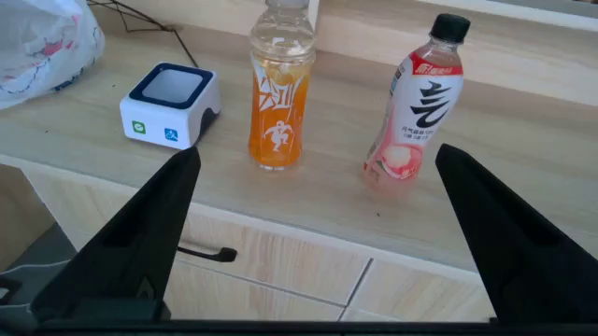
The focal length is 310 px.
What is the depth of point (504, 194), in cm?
9.3
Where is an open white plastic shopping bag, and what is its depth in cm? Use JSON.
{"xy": [42, 42], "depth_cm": 56.1}
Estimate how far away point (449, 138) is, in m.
0.479
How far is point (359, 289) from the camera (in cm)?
38.7
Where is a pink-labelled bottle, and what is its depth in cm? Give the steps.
Location: (415, 105)
Edges: (391, 87), (450, 110)
Apparent size = sqrt((450 - 391)^2 + (110 - 87)^2) = 63 px
Physical size ≈ 5.9 cm
Distance from the camera = focal length * physical size / apparent size = 310 * 5.9 / 63 = 29.0 cm
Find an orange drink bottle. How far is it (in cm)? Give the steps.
Location: (278, 93)
Edges: (253, 84), (307, 85)
Apparent size = sqrt((307 - 253)^2 + (85 - 84)^2) = 54 px
Physical size ≈ 5.6 cm
Distance from the camera = focal length * physical size / apparent size = 310 * 5.6 / 54 = 32.1 cm
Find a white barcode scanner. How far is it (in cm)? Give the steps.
Location: (168, 105)
Edges: (125, 95), (217, 114)
Apparent size = sqrt((217 - 125)^2 + (114 - 95)^2) = 94 px
Physical size ≈ 12.2 cm
Distance from the camera = focal length * physical size / apparent size = 310 * 12.2 / 94 = 40.2 cm
